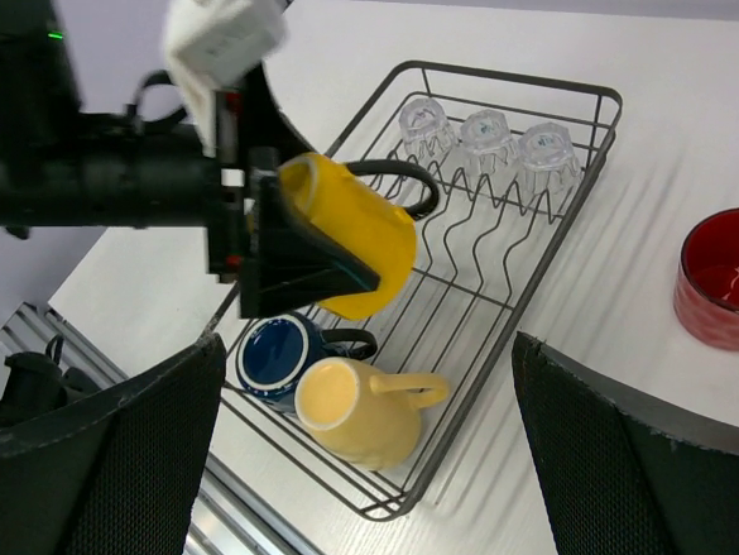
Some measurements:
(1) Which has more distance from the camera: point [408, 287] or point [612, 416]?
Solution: Point [408, 287].
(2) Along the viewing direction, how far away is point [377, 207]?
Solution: Roughly 31 centimeters.
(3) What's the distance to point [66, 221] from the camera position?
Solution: Roughly 25 centimeters.
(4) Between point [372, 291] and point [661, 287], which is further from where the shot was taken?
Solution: Point [661, 287].
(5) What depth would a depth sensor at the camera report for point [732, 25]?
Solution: Roughly 54 centimeters.
